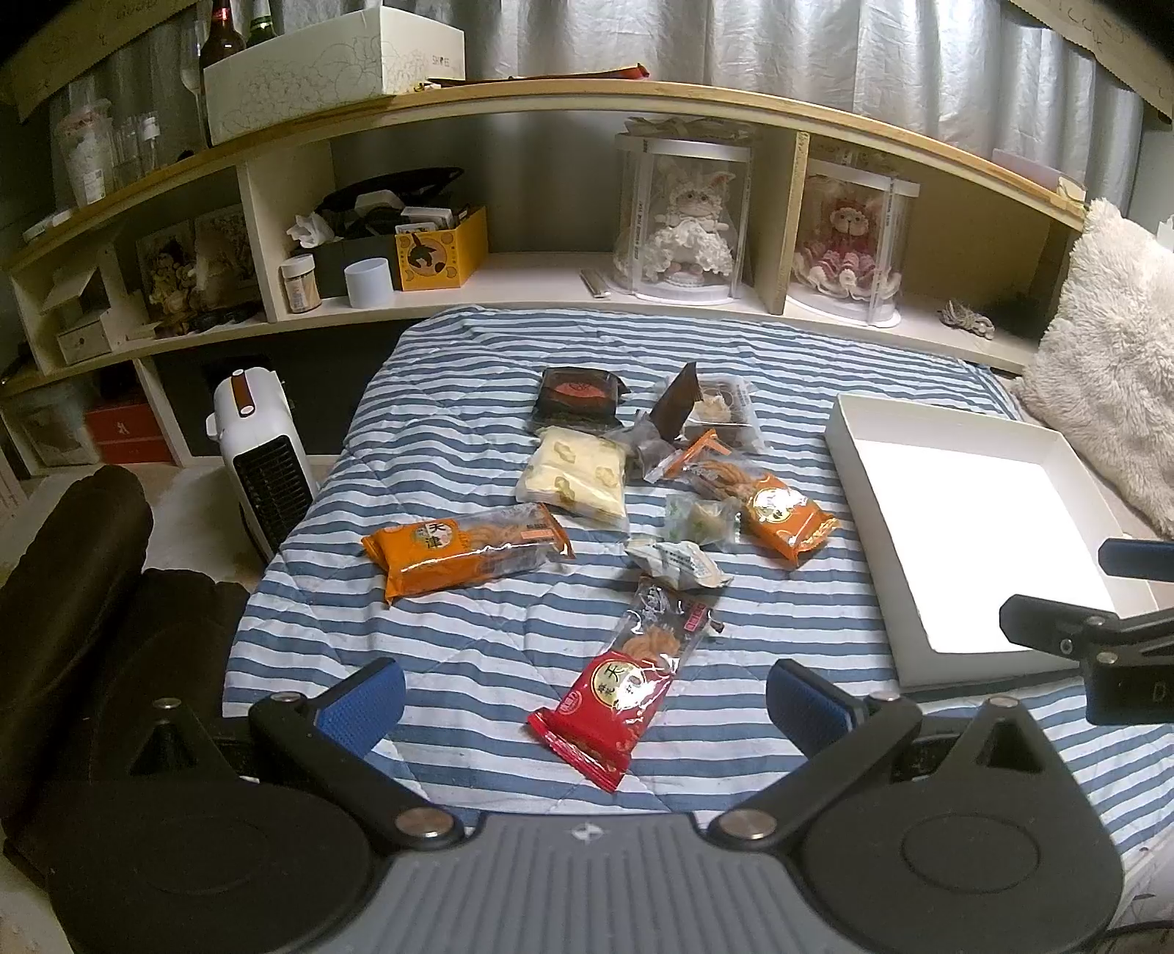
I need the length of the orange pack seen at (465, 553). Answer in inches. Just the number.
5.0
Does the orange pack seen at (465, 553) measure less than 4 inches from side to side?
Yes
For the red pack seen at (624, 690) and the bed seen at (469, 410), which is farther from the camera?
bed
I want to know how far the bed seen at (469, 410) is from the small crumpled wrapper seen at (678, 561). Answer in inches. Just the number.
10.3
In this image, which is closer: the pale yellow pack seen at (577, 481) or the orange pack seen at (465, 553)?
orange pack
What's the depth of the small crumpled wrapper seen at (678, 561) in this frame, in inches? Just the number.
13.3
